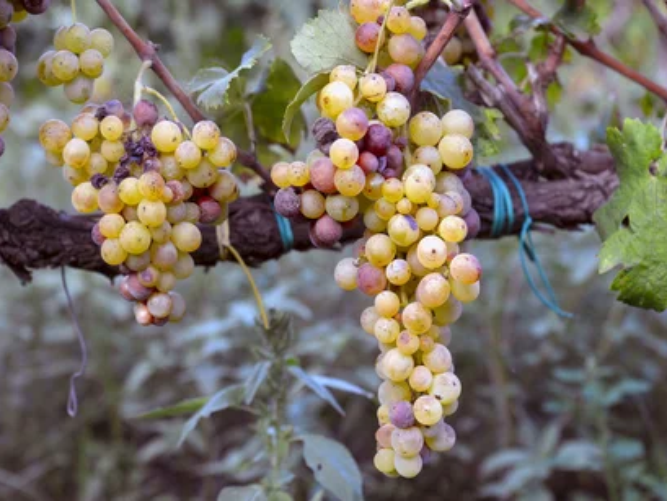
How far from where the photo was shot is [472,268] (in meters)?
0.58

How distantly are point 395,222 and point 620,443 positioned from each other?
0.96 m

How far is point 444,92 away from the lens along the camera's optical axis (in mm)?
734

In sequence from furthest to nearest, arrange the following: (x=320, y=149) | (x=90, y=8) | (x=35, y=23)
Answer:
1. (x=35, y=23)
2. (x=90, y=8)
3. (x=320, y=149)

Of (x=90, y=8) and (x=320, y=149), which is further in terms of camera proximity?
(x=90, y=8)

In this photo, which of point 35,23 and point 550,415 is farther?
point 35,23

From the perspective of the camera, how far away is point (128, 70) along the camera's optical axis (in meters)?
2.10

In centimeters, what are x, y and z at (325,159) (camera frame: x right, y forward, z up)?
(-1, 60, 6)

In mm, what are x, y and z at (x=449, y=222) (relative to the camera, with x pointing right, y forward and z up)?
(81, 608, 20)

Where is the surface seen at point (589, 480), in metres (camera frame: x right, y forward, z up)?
(0.51, 1.73, -0.46)

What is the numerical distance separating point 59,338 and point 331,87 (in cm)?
125

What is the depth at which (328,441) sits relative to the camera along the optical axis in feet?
2.90

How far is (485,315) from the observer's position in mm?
1592

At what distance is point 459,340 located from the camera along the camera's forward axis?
1.73 meters

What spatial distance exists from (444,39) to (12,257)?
17.8 inches

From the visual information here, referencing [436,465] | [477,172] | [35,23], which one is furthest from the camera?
[35,23]

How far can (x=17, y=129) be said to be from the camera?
199cm

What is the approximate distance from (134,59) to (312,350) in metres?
1.26

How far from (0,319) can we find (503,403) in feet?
3.43

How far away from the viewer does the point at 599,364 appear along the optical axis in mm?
1802

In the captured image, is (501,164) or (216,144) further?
(501,164)

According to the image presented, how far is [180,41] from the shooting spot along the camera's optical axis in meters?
1.89

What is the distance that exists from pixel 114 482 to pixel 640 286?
1250mm
